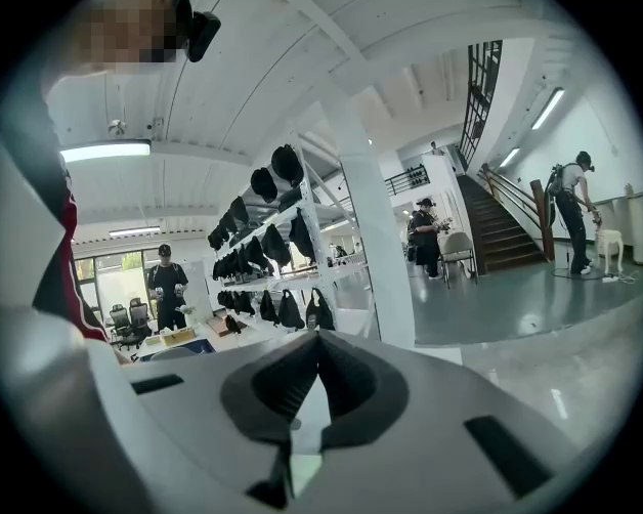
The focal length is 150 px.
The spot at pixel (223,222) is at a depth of 56.3 inches.
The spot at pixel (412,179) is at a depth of 191.0 inches.
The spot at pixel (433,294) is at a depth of 76.1 inches.
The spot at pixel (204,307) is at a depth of 147.0 inches.
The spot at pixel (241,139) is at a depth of 62.1 inches.
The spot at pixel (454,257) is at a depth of 69.4 inches.
